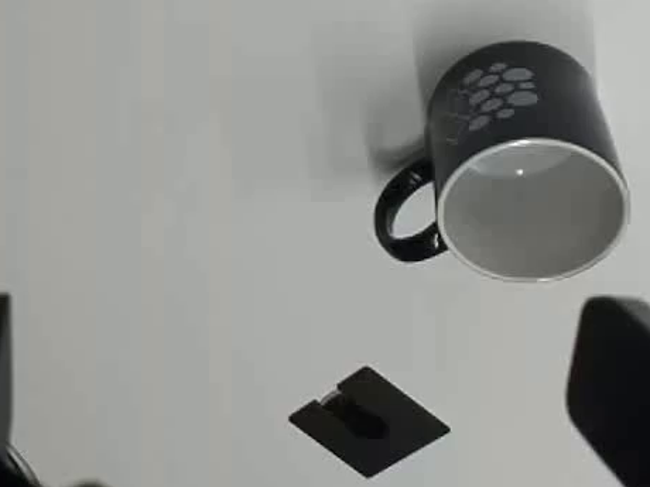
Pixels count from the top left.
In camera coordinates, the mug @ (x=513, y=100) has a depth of 0.516m.
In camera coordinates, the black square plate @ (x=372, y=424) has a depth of 0.760m.
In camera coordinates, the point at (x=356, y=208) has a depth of 0.640m.
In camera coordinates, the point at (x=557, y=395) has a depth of 0.722m.
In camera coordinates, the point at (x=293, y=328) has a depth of 0.707m.
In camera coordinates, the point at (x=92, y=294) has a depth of 0.705m.
